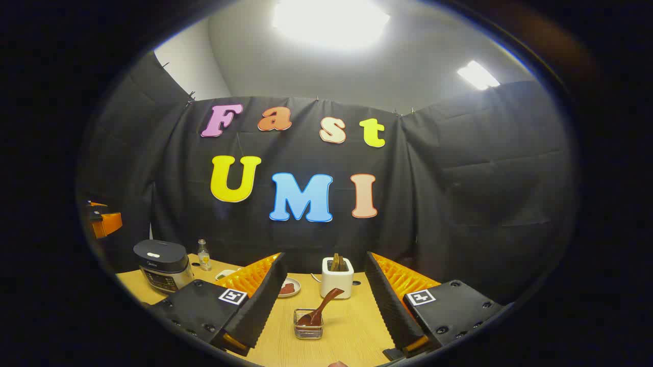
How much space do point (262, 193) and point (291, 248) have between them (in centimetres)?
41.0

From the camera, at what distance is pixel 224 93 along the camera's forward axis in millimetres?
1995

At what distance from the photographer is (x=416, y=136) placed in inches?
43.33

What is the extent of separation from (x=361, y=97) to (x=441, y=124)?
1804mm

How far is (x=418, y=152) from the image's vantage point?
1076 mm

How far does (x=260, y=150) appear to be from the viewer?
96.0cm

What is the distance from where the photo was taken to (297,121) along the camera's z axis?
104.6cm

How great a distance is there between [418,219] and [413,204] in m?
0.130

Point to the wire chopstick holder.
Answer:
[308, 323]

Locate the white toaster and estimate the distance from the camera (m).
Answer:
[336,278], 0.534 m

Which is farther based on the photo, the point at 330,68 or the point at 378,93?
the point at 378,93

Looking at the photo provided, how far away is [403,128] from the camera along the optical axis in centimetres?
123.0

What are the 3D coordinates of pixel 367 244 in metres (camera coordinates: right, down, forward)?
(0.253, 0.416, 0.955)

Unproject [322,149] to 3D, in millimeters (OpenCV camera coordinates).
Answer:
(-37, -281, 1047)

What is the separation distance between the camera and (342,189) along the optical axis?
3.303ft

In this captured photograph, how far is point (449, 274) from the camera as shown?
2.013 feet

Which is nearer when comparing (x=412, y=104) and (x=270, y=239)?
(x=270, y=239)

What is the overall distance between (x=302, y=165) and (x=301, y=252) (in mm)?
601

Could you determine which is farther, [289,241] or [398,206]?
[398,206]
